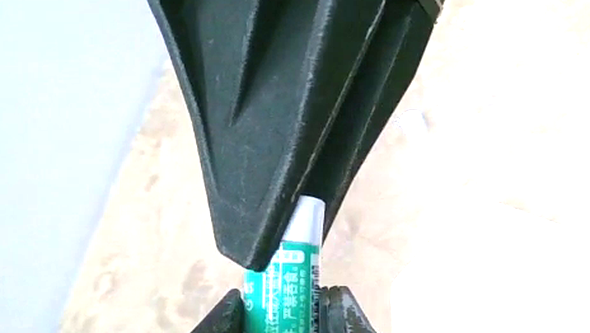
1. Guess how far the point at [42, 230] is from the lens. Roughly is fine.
623 millimeters
